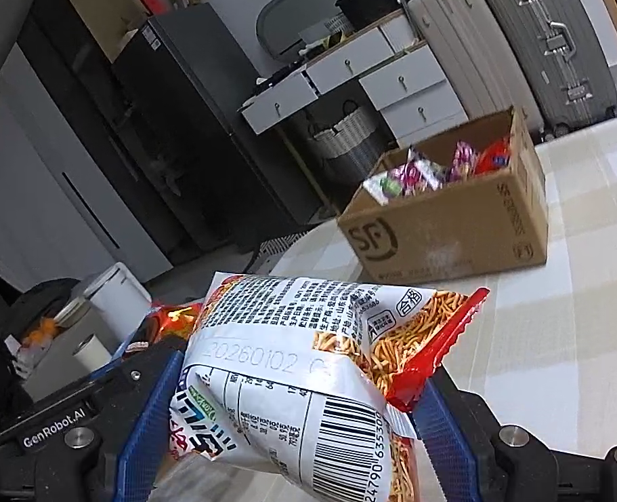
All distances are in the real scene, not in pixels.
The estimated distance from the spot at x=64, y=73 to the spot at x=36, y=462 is 3.4 m.
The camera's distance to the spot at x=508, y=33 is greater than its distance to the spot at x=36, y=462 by 1.4 m.
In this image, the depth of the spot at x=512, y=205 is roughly 0.4 m.
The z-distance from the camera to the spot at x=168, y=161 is 2.7 m.
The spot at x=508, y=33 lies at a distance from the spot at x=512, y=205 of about 1.5 m.
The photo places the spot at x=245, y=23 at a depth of 2.3 m.
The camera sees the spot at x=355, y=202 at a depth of 0.5 m.
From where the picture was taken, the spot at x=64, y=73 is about 2.6 m away.
